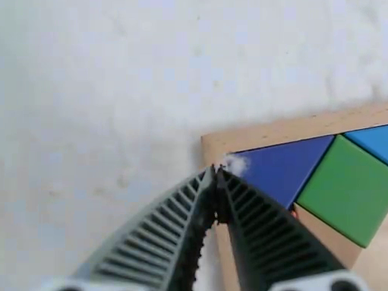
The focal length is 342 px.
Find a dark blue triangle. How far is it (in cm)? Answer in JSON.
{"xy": [284, 167], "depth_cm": 14.9}
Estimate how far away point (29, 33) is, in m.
0.161
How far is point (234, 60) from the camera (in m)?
0.162
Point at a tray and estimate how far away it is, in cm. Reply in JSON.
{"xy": [326, 125], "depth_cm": 15.5}
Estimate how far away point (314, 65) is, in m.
0.163
